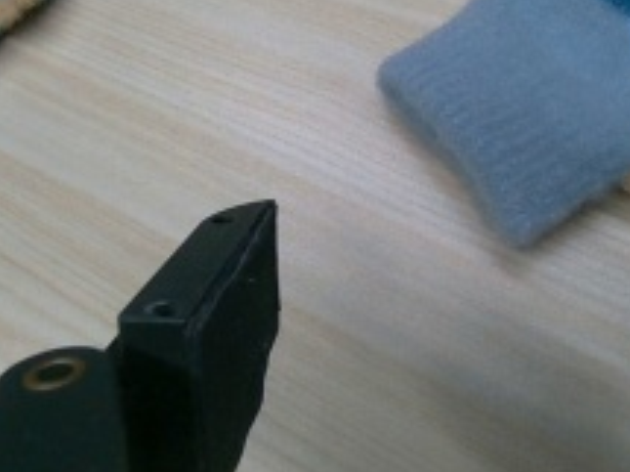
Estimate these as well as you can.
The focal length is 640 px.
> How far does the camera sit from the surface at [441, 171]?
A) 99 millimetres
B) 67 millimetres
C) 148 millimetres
C)
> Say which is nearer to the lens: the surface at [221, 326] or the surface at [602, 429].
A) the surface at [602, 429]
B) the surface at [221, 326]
B)
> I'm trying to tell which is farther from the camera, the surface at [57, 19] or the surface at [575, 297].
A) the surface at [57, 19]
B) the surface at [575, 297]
A)
